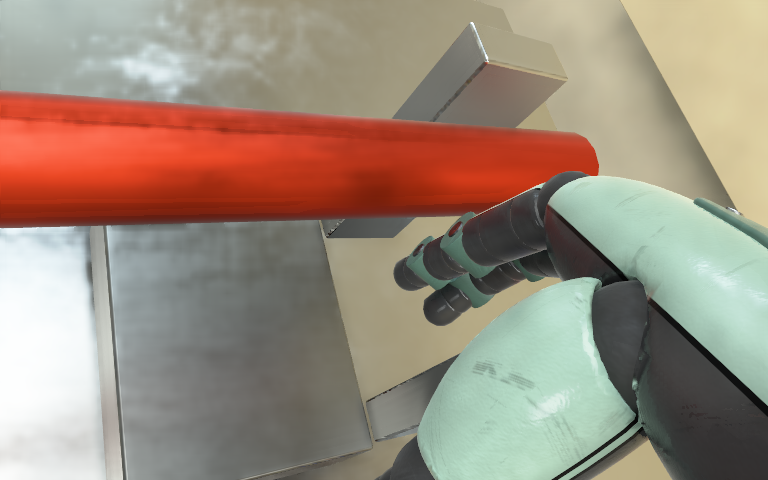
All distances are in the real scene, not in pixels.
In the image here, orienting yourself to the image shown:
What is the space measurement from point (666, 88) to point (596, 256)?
3.307 ft

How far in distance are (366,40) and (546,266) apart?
49.4 centimetres

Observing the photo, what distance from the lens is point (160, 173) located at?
15.1 cm

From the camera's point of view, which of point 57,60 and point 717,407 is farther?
point 57,60

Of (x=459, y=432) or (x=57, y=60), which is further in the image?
(x=57, y=60)

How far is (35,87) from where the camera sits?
0.382m

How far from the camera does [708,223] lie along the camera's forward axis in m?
0.078

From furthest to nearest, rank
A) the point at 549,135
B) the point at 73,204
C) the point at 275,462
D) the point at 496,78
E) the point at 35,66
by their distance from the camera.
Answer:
the point at 35,66, the point at 275,462, the point at 496,78, the point at 549,135, the point at 73,204

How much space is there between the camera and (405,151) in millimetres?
190

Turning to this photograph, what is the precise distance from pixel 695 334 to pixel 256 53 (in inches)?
19.46

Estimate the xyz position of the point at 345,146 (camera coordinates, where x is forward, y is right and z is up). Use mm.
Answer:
(179, -12, 30)

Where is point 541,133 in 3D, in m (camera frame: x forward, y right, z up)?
(0.230, 0.064, 0.043)

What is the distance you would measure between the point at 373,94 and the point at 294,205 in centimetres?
40.1

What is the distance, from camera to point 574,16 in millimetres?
1107

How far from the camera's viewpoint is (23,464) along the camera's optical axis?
286 mm

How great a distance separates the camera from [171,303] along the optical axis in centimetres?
30.0

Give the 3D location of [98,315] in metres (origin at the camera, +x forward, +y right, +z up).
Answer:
(0.320, -0.162, -0.043)

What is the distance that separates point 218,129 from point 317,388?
0.645ft

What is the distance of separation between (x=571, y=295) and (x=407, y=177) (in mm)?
117

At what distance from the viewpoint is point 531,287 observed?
540mm

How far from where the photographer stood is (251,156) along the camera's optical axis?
16.3 cm

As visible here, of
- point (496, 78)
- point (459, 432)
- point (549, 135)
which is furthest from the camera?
point (496, 78)
